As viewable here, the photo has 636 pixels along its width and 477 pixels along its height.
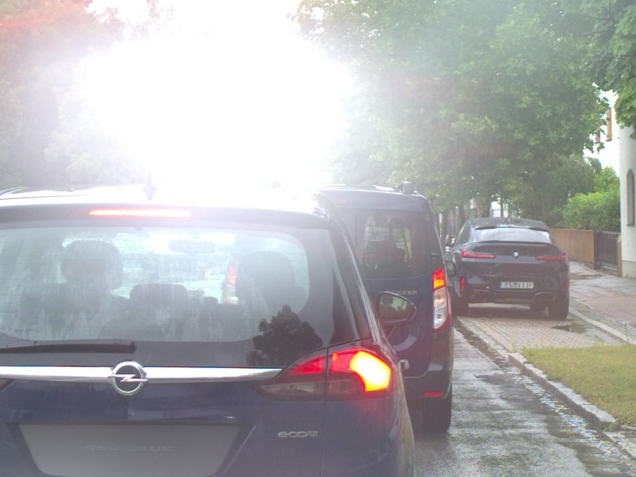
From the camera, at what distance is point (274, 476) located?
5.30 metres

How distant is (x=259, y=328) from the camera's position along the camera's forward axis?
219 inches

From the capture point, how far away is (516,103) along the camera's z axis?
1582 inches

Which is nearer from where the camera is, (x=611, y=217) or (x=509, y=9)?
(x=509, y=9)

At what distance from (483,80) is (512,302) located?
38.6ft

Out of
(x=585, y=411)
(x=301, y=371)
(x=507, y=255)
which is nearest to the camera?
(x=301, y=371)

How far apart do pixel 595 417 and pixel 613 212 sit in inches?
1776

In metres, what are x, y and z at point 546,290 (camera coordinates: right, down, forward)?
(3.62, 0.82, 27.70)

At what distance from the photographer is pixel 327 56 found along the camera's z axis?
4610 centimetres

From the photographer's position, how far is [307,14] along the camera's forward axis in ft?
137

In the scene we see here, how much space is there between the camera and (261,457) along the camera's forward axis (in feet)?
17.4

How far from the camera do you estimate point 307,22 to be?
41529mm

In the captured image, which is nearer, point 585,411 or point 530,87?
point 585,411

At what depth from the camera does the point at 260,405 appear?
5.41 meters

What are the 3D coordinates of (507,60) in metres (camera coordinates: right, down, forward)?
(4.19, -3.93, 38.75)

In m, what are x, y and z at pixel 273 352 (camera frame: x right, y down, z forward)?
(-0.14, 0.35, 5.36)

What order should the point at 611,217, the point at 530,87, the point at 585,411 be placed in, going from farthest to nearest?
1. the point at 611,217
2. the point at 530,87
3. the point at 585,411

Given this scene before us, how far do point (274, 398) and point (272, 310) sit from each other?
0.87 ft

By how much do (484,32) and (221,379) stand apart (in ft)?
119

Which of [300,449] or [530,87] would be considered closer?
[300,449]

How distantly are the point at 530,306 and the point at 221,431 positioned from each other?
22725 mm

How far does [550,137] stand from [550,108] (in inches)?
28.4

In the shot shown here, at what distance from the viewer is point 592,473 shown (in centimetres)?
1078
